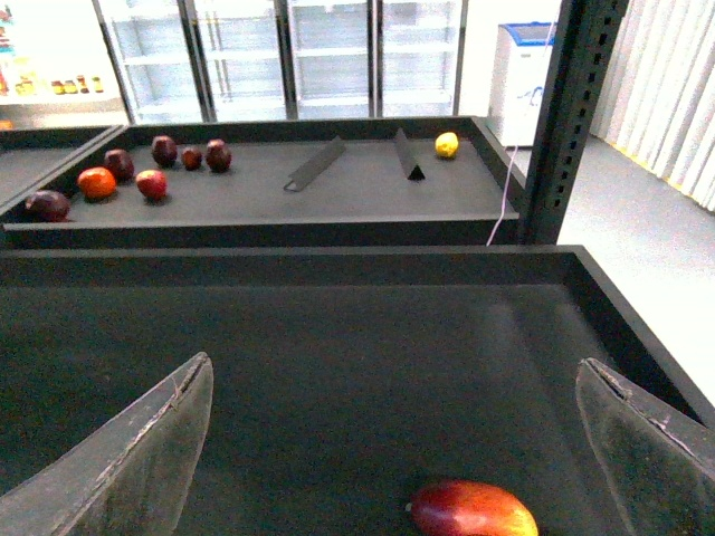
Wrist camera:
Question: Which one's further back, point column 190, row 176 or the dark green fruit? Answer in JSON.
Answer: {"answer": null}

Question: Could you estimate how far the yellow fruit near column 447, row 144 is from the camera (cm)? Round it. Answer in JSON.
Answer: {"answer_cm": 131}

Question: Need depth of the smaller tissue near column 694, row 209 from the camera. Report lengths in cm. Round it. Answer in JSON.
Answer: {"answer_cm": null}

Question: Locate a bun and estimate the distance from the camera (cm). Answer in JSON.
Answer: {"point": null, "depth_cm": null}

